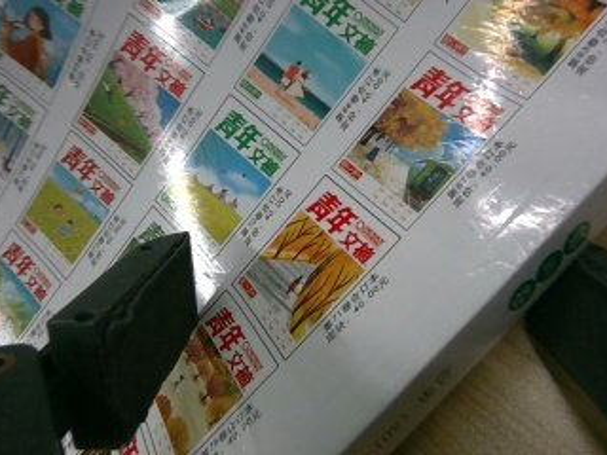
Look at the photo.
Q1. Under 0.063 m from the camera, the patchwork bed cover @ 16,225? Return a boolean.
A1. No patchwork bed cover in view, so I can't say.

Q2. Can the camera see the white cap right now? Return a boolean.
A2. False

Q3. For this image, determine the depth of the glossy cover @ 304,143.
A3. 0.094 m.

